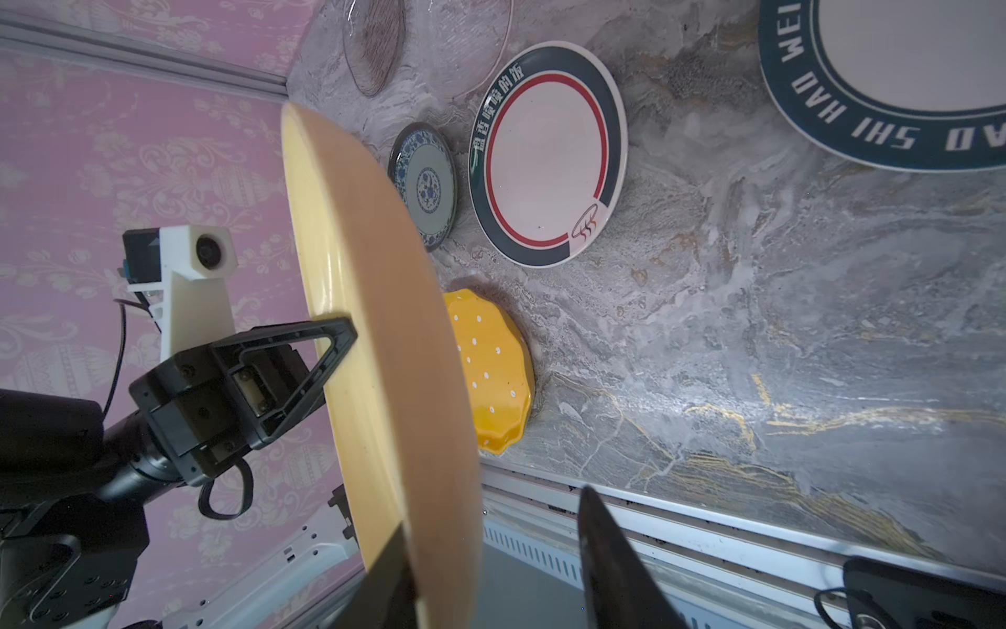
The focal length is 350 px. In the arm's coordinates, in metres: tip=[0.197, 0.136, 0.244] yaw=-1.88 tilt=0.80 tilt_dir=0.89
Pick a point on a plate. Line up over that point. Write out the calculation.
Plate: pixel (550, 138)
Spot straight below the gripper: (502, 508)
Gap right in the picture ~ -0.153 m, ignoring height (the point only appears right of the landing spot because of the viewpoint)
Gap up in the picture ~ 0.145 m
Picture right, in the arm's axes = (cos(yaw), sin(yaw)) = (cos(-1.88), sin(-1.88)) = (-0.304, -0.953)
Picture up, in the arm's axes = (-sin(yaw), cos(yaw)) = (0.953, -0.304)
Move = gap right * picture right + gap up * picture up = -0.153 * (-0.304, -0.953) + 0.145 * (0.953, -0.304) = (0.185, 0.102) m
Target = tip + move = (0.197, 0.136) + (0.185, 0.102) = (0.382, 0.238) m
Length of the move = sqrt(0.185**2 + 0.102**2) = 0.211 m
Lined up before moving (within 0.02 m)? 0.211 >= 0.02, so no
